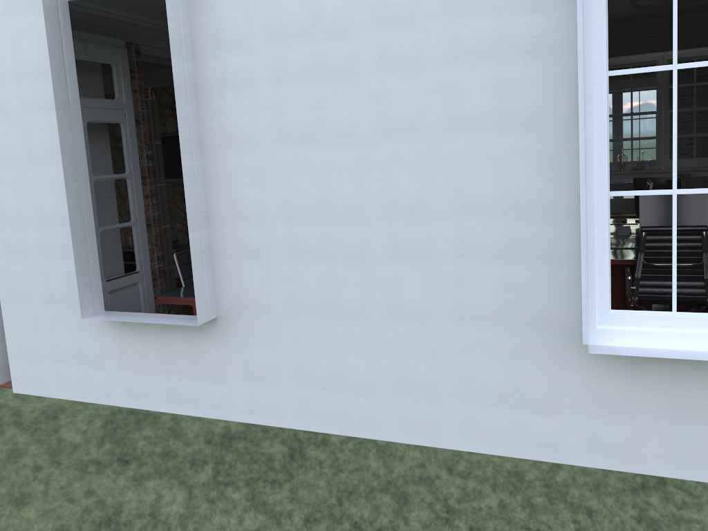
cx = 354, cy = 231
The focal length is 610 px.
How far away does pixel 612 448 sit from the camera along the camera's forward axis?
3102 millimetres

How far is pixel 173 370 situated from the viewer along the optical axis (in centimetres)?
413

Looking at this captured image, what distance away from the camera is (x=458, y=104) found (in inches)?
124

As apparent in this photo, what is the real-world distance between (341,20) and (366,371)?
6.52ft

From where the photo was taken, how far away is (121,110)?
17.7ft

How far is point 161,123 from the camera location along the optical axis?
29.2 feet

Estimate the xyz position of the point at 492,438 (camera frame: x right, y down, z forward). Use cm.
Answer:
(76, 113, 334)

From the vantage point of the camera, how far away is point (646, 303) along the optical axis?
15.0ft

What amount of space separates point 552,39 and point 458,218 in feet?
3.25

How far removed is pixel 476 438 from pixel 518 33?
2147 millimetres

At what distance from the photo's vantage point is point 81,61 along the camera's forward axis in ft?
17.8

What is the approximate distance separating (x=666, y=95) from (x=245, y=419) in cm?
684

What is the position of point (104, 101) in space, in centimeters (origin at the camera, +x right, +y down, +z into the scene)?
(-212, -111, 521)

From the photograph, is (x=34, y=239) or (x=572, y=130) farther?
(x=34, y=239)

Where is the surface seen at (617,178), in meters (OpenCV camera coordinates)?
(3.50, -0.70, 8.13)

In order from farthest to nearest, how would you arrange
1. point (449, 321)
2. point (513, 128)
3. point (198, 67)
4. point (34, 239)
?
1. point (34, 239)
2. point (198, 67)
3. point (449, 321)
4. point (513, 128)

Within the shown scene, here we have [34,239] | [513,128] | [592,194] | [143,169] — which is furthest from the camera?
[143,169]

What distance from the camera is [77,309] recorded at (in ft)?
14.4

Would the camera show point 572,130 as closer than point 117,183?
Yes

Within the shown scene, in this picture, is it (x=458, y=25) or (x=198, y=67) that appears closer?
(x=458, y=25)

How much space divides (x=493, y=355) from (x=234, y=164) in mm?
1869

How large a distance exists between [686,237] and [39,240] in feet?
15.1

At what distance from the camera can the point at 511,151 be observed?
3.08 metres
